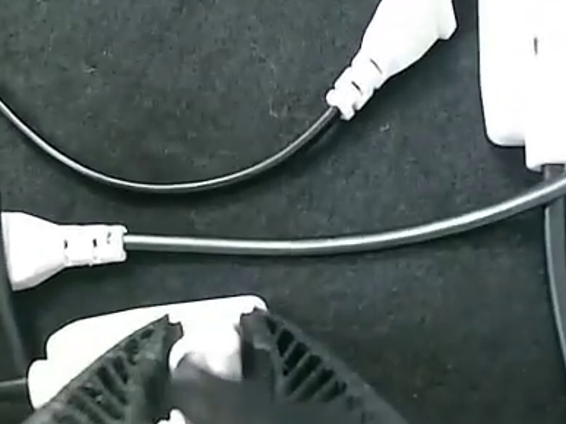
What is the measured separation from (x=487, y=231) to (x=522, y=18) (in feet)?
0.167

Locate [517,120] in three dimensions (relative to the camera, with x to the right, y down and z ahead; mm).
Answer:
(56, -22, 164)

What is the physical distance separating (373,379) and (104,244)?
0.074 meters

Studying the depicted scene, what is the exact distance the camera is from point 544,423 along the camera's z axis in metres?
0.151

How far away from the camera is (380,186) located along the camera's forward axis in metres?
0.171

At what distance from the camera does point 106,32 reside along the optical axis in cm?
19.1

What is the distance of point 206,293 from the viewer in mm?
167

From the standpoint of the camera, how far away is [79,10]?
194 mm

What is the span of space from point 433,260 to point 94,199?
90 mm

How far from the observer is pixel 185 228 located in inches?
6.80

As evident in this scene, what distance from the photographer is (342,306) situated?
163mm

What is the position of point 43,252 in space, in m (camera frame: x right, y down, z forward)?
(-0.060, 0.010, 0.165)

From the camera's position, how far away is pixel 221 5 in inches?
7.48

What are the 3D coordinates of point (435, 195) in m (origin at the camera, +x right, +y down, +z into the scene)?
(0.038, -0.004, 0.169)

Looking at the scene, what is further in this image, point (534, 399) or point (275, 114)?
point (275, 114)

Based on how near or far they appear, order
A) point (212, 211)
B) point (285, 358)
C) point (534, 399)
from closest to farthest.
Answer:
point (285, 358) < point (534, 399) < point (212, 211)

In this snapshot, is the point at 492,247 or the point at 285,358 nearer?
the point at 285,358

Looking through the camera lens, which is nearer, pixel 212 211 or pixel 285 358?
pixel 285 358

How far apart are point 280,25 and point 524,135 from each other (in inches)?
2.80

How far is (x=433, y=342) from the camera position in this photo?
15.8 cm

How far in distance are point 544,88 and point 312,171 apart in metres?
0.058

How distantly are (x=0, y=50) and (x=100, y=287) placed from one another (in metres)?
0.078

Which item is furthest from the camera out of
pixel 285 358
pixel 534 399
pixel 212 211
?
pixel 212 211
